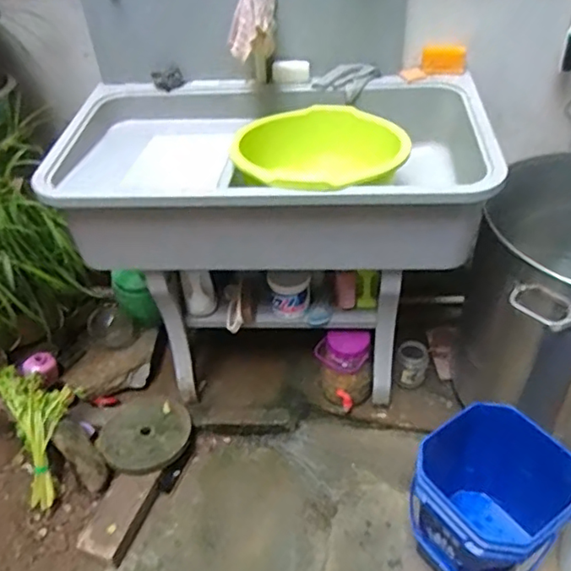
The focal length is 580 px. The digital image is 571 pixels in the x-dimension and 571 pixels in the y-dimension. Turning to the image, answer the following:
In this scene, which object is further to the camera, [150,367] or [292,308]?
[150,367]

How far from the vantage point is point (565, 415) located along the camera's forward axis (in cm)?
140.6

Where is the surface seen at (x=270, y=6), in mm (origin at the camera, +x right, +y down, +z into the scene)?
(-34, -644, 1341)

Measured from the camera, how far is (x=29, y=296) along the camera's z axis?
5.172 ft

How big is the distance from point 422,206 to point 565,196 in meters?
0.541

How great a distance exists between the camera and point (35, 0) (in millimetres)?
1398

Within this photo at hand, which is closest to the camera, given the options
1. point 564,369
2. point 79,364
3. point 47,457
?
point 564,369

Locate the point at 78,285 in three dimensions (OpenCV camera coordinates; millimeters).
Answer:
(-557, 1, 1569)

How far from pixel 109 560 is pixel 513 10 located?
1.615 meters

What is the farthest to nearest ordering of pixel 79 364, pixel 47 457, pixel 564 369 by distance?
pixel 79 364 > pixel 47 457 > pixel 564 369

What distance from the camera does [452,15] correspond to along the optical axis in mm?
1406

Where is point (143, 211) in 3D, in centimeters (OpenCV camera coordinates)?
(-29.2, -15.2, 119.1)

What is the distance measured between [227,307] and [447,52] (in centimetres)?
86.2

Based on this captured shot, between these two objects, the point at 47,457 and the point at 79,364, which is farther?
the point at 79,364

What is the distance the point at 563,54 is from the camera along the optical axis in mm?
1391

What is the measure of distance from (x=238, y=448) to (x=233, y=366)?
297 millimetres

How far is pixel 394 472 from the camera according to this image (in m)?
1.496

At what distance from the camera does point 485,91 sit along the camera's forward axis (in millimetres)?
1538

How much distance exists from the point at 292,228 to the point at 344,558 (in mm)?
780

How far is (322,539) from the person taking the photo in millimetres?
1397

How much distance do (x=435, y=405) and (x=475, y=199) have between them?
2.336 ft

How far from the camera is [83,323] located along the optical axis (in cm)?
188.2
